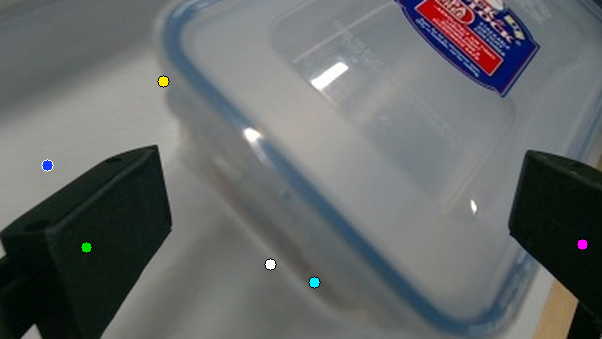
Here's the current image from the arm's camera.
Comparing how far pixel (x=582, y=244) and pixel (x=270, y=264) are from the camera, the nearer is pixel (x=582, y=244).
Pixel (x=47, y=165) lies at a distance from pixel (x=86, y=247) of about 9.3 cm.
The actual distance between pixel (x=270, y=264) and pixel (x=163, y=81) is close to 9.5 cm.
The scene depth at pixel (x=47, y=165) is 13.6 cm.
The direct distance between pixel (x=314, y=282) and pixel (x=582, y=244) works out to 9.6 cm.
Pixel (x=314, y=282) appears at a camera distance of 14.6 cm.
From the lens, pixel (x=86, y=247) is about 6.4 cm away.
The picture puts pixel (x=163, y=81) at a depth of 16.4 cm.
